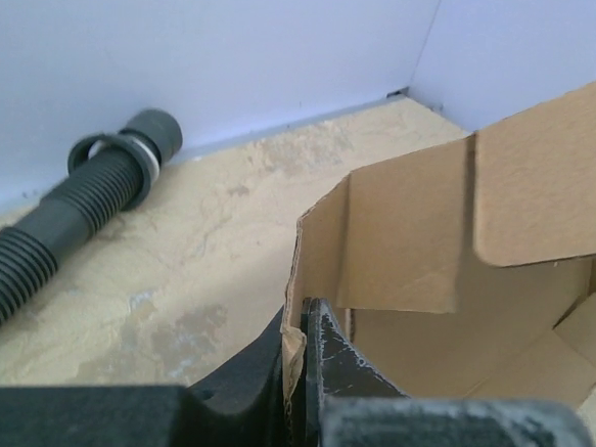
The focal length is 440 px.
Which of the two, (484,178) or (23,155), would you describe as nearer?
(484,178)

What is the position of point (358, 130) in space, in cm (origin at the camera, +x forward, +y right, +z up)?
(61.0, 8.5, 12.9)

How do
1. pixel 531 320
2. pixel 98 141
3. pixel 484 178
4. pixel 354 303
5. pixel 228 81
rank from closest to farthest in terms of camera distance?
1. pixel 484 178
2. pixel 354 303
3. pixel 531 320
4. pixel 98 141
5. pixel 228 81

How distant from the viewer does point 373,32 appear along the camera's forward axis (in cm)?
63.5

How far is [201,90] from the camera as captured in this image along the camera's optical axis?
496 mm

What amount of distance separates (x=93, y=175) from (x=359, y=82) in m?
0.448

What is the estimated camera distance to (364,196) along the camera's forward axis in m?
0.171

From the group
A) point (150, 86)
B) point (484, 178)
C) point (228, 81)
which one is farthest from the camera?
point (228, 81)

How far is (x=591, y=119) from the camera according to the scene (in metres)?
0.116

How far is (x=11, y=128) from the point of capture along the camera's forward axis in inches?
15.33

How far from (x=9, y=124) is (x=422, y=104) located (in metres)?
0.630

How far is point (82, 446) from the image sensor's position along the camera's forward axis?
0.031 metres

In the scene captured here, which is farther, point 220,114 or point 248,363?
point 220,114

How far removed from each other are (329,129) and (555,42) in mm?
346

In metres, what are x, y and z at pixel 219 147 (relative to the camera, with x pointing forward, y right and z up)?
(0.515, -0.089, 0.087)

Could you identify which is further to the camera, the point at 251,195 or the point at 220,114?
the point at 220,114

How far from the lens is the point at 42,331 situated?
30.6 cm

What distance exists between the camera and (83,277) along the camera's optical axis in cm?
34.5

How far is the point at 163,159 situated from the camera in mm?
427

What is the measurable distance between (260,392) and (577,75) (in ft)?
2.266

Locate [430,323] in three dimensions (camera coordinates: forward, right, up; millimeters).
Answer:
(233, 73, -55)

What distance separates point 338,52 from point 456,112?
0.844 feet

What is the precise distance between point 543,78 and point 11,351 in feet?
2.305
